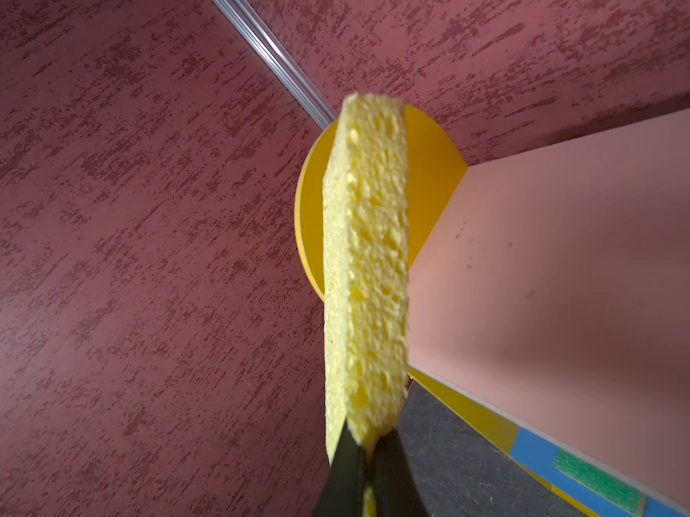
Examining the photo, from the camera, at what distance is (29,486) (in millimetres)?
448

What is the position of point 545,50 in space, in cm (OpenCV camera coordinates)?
(21.3, -20.7, 29.0)

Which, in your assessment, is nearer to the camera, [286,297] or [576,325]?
[576,325]

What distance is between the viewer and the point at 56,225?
44.6 centimetres

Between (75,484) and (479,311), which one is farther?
(75,484)

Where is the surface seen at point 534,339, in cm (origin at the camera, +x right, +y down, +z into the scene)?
(10.1, 4.0, 14.8)

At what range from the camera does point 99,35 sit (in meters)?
0.45

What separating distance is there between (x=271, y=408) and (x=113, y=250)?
1.254ft

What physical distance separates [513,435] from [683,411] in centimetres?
32.2

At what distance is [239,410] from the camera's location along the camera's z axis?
57.1 cm

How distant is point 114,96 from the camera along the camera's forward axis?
0.47m

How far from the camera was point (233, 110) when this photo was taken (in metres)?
0.54

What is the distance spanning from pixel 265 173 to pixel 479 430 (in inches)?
20.53

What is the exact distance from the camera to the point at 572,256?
0.522 ft

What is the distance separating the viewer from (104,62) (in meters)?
0.46

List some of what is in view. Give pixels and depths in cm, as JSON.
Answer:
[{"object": "yellow sponge", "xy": [365, 268], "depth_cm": 7.2}]

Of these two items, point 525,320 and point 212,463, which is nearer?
point 525,320

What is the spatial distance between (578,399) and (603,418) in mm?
10
